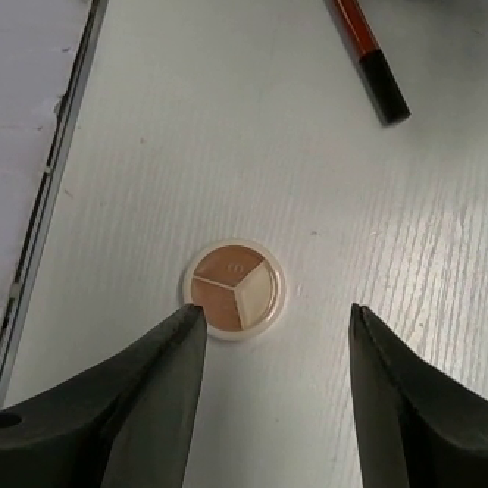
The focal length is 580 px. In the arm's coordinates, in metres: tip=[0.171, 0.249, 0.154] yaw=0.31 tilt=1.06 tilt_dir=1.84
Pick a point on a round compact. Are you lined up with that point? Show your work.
Round compact: pixel (232, 280)
Going straight down, the gripper lands at: (270, 335)
Offset right in the image ~ -0.018 m
Offset up in the image ~ 0.026 m
Image right, in the arm's axes = (cos(yaw), sin(yaw)) = (cos(0.31), sin(0.31)) = (0.952, 0.305)
Image up, in the arm's axes = (-sin(yaw), cos(yaw)) = (-0.305, 0.952)
Move = offset right * image right + offset up * image up = -0.018 * (0.952, 0.305) + 0.026 * (-0.305, 0.952) = (-0.025, 0.019) m
Goal = tip + move = (0.171, 0.249) + (-0.025, 0.019) = (0.146, 0.268) m
Length of the move = sqrt((-0.025)**2 + 0.019**2) = 0.031 m
Lined up (within 0.02 m)? 0.031 >= 0.02, so no
